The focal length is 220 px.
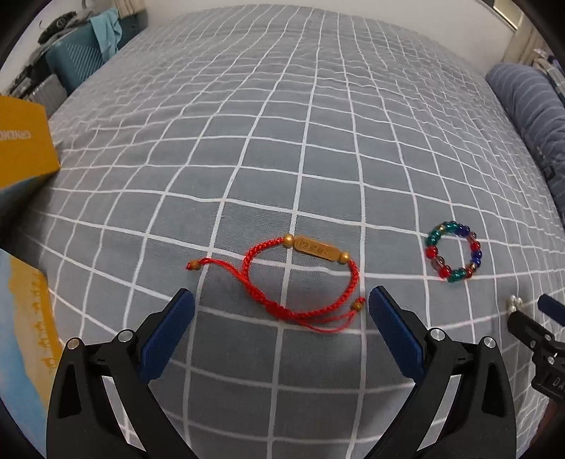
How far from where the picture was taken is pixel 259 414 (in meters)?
0.09

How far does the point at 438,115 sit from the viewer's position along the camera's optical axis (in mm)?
245

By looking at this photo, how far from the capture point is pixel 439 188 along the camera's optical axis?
0.17 metres

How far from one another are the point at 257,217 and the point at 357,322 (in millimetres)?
91

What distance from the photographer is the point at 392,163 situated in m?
0.18

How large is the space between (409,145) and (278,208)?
16.9 cm

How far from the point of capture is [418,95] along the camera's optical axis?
10.61 inches

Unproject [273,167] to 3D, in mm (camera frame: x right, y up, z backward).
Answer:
(-5, 50, -164)

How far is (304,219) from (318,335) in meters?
0.07

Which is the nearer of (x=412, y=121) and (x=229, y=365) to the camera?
(x=229, y=365)

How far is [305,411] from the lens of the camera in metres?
0.09

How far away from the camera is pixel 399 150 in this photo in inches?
7.33

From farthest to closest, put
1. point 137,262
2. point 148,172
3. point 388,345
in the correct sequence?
point 148,172 → point 137,262 → point 388,345

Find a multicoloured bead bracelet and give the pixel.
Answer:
(453,251)

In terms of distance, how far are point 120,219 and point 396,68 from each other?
0.55m

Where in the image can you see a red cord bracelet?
(303,282)

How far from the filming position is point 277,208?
0.15 meters

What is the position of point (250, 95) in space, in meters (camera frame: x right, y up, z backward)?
(-0.037, 0.165, -0.224)

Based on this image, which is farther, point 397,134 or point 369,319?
point 397,134
